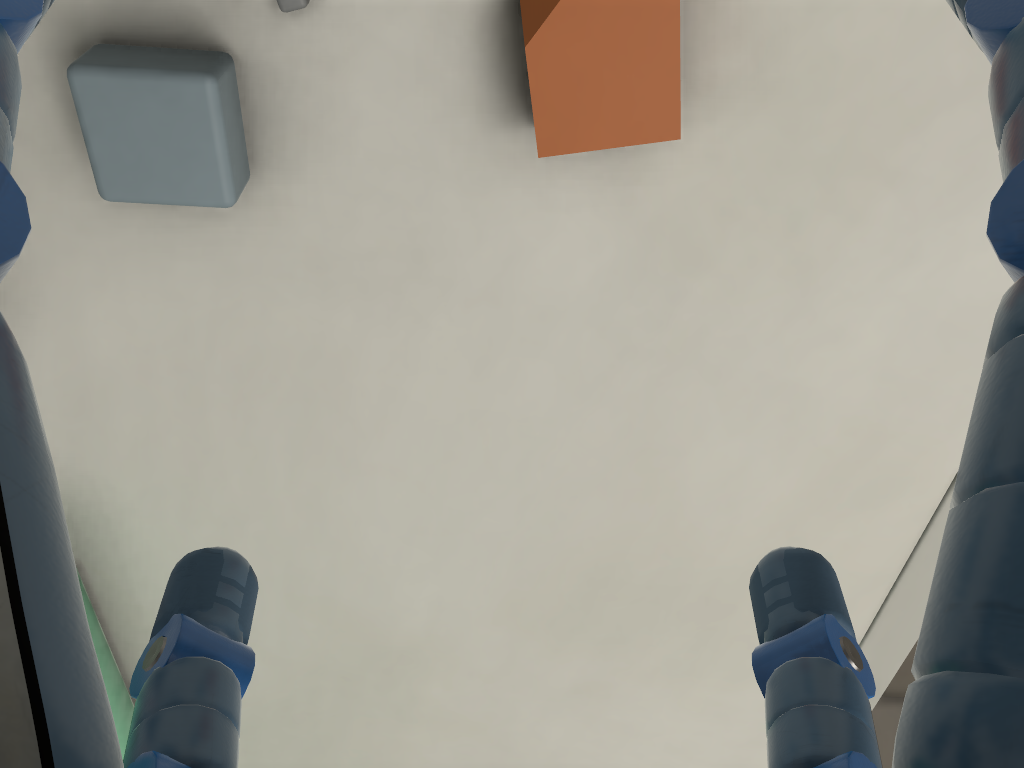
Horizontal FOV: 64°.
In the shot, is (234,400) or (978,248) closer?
(978,248)

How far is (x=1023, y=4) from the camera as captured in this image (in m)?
0.079

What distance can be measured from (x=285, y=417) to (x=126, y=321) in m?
0.084

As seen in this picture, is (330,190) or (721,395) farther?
(721,395)

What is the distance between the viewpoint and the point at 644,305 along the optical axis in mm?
364

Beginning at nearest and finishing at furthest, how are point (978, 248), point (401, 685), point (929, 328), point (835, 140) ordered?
1. point (835, 140)
2. point (978, 248)
3. point (929, 328)
4. point (401, 685)

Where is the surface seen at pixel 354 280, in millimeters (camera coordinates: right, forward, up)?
(-68, 355, 45)

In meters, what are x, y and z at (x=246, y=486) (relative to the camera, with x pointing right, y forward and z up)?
(-0.140, 0.434, -0.054)

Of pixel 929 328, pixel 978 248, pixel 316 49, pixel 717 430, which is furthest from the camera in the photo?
pixel 717 430

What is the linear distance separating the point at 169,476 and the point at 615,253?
258 mm

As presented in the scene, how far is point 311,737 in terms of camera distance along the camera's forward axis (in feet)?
1.959

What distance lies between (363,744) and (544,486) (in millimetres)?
297

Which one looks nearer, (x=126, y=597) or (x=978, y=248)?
(x=978, y=248)

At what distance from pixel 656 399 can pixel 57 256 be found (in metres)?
0.273

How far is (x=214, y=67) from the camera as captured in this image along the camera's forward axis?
0.916 feet

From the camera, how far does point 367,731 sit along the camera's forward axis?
1.943 ft

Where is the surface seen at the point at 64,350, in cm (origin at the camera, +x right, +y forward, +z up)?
(-20.5, 37.7, 1.5)

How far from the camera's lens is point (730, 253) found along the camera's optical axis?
1.141ft

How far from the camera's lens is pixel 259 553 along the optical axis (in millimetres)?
468

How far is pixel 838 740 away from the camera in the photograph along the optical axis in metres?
0.131

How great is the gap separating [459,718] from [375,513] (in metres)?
0.217

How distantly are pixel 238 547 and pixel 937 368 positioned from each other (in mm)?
376

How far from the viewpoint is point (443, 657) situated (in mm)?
534
